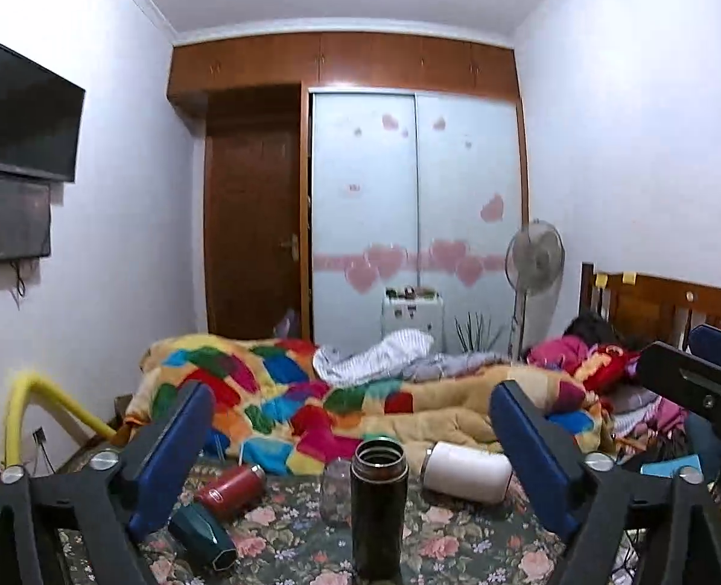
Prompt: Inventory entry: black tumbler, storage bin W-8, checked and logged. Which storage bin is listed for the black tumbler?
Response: The black tumbler is listed in storage bin W-8.

Prompt: Ranking the red cup at (x=229, y=489) and the teal cup at (x=204, y=537) by distance from the camera, which comes out farther?
Response: red cup

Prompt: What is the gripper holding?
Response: Nothing

Prompt: camera to the colourful patchwork quilt at (x=291, y=384) distance pls
Give it in centimetres.
Response: 122

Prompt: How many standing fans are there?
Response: One

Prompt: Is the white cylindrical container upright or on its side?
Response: On its side

